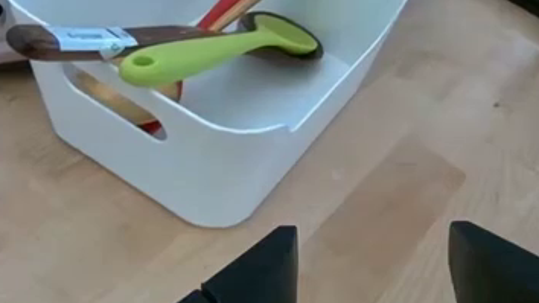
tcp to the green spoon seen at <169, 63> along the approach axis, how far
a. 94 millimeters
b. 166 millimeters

a. 94 millimeters

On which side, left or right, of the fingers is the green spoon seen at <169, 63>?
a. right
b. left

b. left

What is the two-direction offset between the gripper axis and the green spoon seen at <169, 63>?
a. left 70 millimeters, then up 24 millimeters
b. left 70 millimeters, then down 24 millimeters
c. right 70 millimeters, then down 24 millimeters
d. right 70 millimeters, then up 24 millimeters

a. left 70 millimeters, then up 24 millimeters

